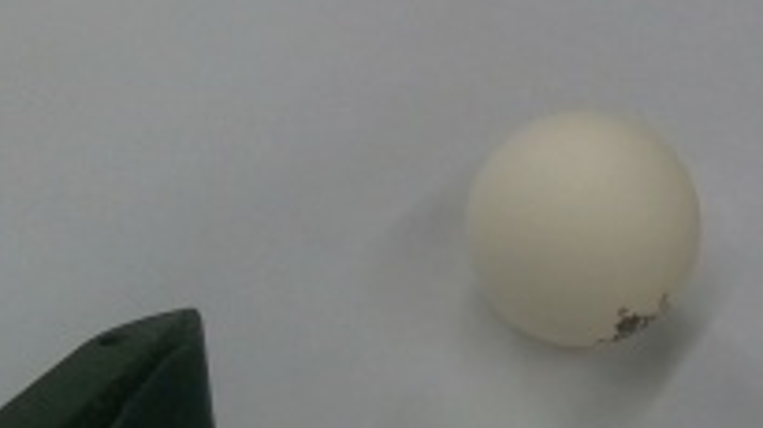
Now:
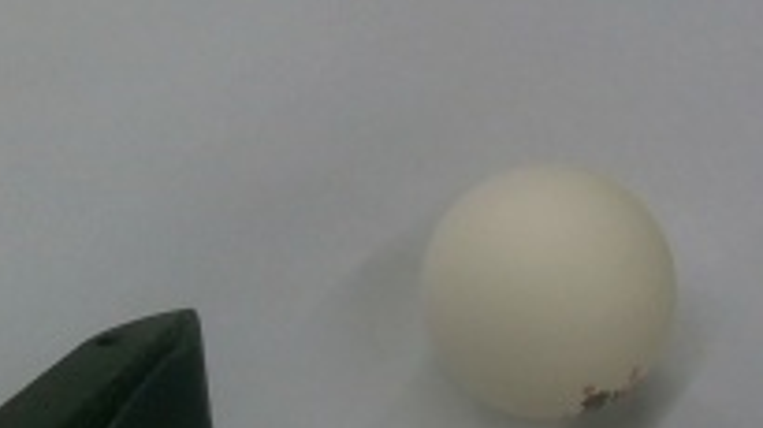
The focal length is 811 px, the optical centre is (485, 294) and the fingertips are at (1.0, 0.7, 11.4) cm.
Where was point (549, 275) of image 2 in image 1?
[588, 208]
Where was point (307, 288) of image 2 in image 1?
[348, 242]
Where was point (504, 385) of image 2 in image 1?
[543, 315]
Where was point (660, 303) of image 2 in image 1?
[688, 240]
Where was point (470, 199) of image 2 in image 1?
[511, 143]
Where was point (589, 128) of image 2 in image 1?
[611, 99]
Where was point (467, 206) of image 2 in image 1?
[508, 149]
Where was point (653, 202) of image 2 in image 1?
[680, 150]
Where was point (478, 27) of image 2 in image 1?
[499, 7]
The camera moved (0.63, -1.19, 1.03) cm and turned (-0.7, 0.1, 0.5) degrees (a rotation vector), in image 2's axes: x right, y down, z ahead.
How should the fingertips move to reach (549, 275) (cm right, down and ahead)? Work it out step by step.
Same point in image 1: (588, 208)
Lens distortion: small
With the camera's turn undone = (588, 208) rotated by (0.7, -0.1, -0.5) degrees = (586, 197)
Parallax in y = 197 - 275 = -78 px
Pixels from centre = 197 - 294 = -97 px
Depth = (focal length * move down - pixels from centre * move ahead) / parallax = (811 * (-1.19) - (-97) * 1.03) / (-78) = (-965.09 - (-99.91)) / (-78) = -865.18 / (-78) = 11.1 cm
Right of the camera = (x - centre x) * depth / focal length = (549 - 485) * 11.1 / 811 = 0.9 cm
Down from the camera = (y - centre y) * depth / focal length = (275 - 294) * 11.1 / 811 = -0.3 cm
Offset = (right, down, depth) - fingertips = (0.9, -0.3, 11.1) - (1.0, 0.7, 11.4) = (-0.1, -1.0, -0.3) cm
Is that point where the fingertips would close? maybe
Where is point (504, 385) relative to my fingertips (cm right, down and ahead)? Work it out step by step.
Same point in image 1: (543, 315)
Lens distortion: small
With the camera's turn undone = (543, 315) rotated by (0.7, -0.1, -0.5) degrees = (542, 305)
Parallax in y = 305 - 385 = -80 px
Pixels from centre = 305 - 294 = 11 px
Depth = (focal length * move down - pixels from centre * move ahead) / parallax = (811 * (-1.19) - 11 * 1.03) / (-80) = (-965.09 - 11.33) / (-80) = -976.42 / (-80) = 12.2 cm
Right of the camera = (x - centre x) * depth / focal length = (504 - 485) * 12.2 / 811 = 0.3 cm
Down from the camera = (y - centre y) * depth / focal length = (385 - 294) * 12.2 / 811 = 1.4 cm
Offset = (right, down, depth) - fingertips = (0.3, 1.4, 12.2) - (1.0, 0.7, 11.4) = (-0.7, 0.7, 0.8) cm
Is that point where the fingertips would close? maybe
